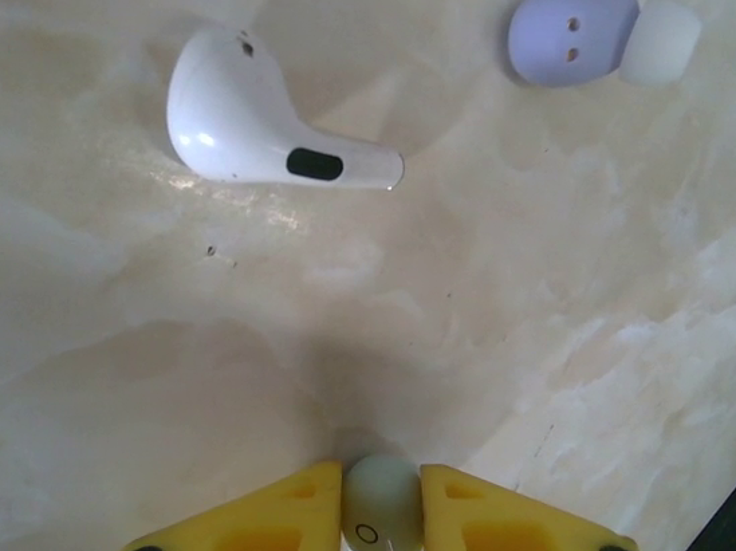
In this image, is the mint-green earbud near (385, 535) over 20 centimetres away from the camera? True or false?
false
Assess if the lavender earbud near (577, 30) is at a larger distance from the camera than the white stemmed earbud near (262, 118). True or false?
true
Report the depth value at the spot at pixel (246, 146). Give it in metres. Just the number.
0.055
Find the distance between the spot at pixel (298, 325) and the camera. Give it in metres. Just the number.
0.080
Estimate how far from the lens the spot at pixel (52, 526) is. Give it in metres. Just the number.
0.069
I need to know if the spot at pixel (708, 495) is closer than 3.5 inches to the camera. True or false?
false
